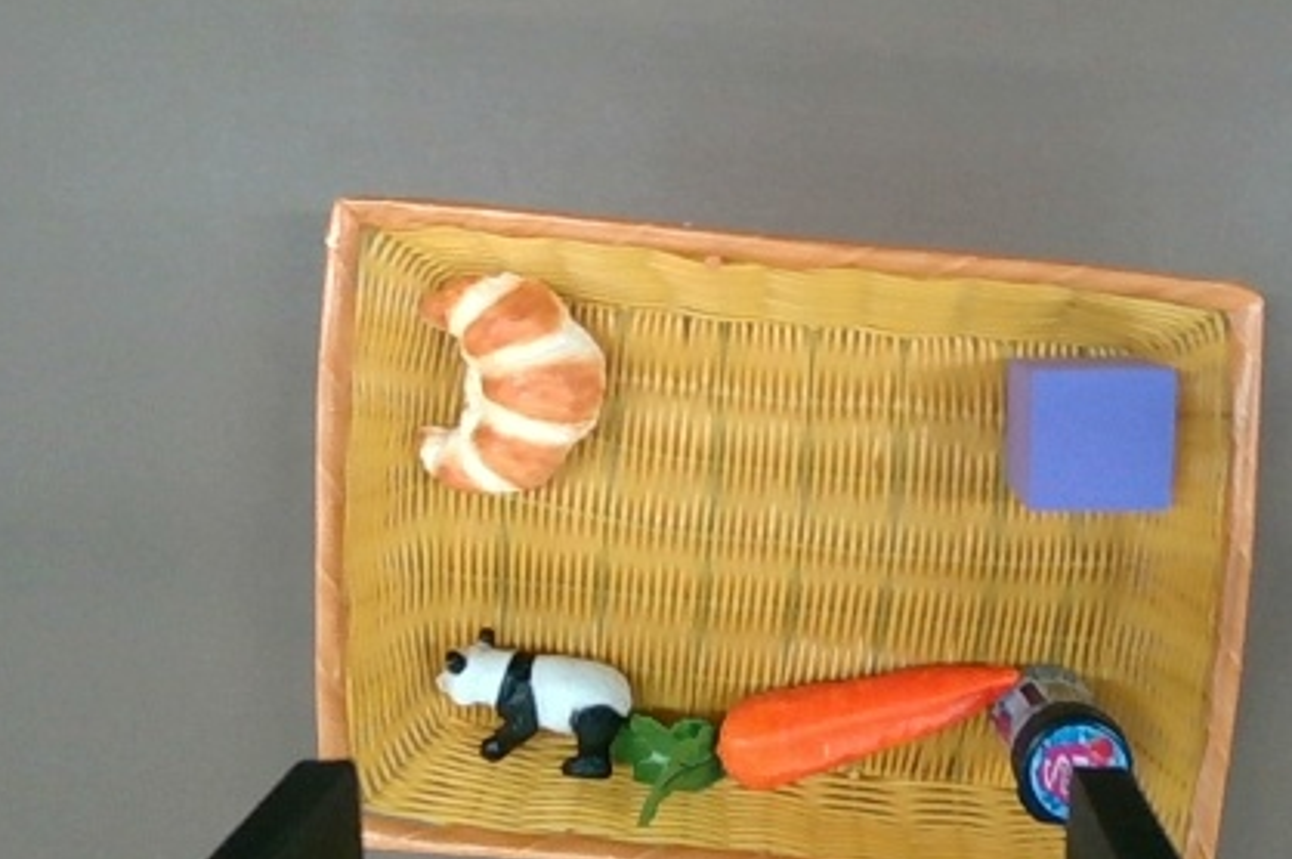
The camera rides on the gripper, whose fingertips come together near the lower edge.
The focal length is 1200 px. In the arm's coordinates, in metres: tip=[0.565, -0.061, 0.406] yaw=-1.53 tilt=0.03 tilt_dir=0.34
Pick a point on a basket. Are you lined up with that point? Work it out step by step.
Basket: pixel (783, 511)
Spot straight below the gripper: (776, 464)
Gap right in the picture ≈ 0.002 m
Gap up in the picture ≈ -0.022 m
Picture right, in the arm's axes = (cos(yaw), sin(yaw)) = (cos(-1.53), sin(-1.53)) = (0.041, -0.999)
Picture up, in the arm's axes = (-sin(yaw), cos(yaw)) = (0.999, 0.041)
Move = gap right · picture right + gap up · picture up = 0.002 · (0.041, -0.999) + (-0.022) · (0.999, 0.041) = (-0.022, -0.003) m
New position = tip + move = (0.565, -0.061) + (-0.022, -0.003) = (0.543, -0.064) m
Distance to move = √((-0.022)² + (-0.003)²) = 0.022 m
Lined up (within 0.02 m)? 0.022 ≥ 0.02, so no
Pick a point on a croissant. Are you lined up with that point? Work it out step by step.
Croissant: pixel (536, 369)
Spot straight below the gripper: (776, 464)
Gap right in the picture ≈ -0.102 m
Gap up in the picture ≈ 0.050 m
Picture right, in the arm's axes = (cos(yaw), sin(yaw)) = (cos(-1.53), sin(-1.53)) = (0.041, -0.999)
Picture up, in the arm's axes = (-sin(yaw), cos(yaw)) = (0.999, 0.041)
Move = gap right · picture right + gap up · picture up = -0.102 · (0.041, -0.999) + 0.050 · (0.999, 0.041) = (0.046, 0.104) m
New position = tip + move = (0.565, -0.061) + (0.046, 0.104) = (0.611, 0.043) m
Distance to move = √(0.046² + 0.104²) = 0.114 m
Lined up (within 0.02 m)? 0.114 ≥ 0.02, so no
